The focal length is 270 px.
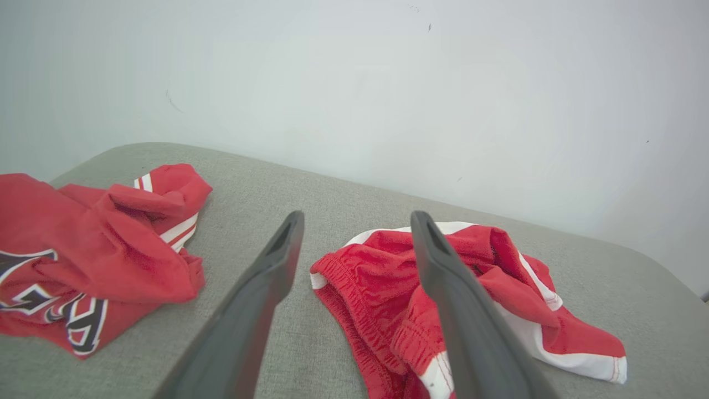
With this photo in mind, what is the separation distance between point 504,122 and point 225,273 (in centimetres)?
52.0

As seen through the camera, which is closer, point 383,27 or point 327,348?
point 327,348

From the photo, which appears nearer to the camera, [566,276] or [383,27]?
[566,276]

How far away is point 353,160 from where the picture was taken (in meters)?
0.53

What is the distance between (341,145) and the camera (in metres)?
0.51

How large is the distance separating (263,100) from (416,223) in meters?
0.44

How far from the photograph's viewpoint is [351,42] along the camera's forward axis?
420 mm

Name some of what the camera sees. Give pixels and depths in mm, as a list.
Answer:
- lettered red garment [99, 250]: 160 mm

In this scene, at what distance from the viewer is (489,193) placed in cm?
59.2

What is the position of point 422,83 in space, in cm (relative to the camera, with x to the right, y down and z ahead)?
(11.8, -18.7, 45.9)

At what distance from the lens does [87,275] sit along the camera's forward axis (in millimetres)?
147

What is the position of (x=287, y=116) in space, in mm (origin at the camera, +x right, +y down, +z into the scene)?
(-115, -135, 475)

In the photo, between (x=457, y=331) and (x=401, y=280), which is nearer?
(x=457, y=331)

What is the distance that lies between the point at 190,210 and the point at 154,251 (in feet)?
0.26

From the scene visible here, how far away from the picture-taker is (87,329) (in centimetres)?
14.7

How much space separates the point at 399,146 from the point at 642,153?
1.780ft

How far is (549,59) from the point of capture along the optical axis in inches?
17.71

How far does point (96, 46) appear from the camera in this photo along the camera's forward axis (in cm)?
39.7
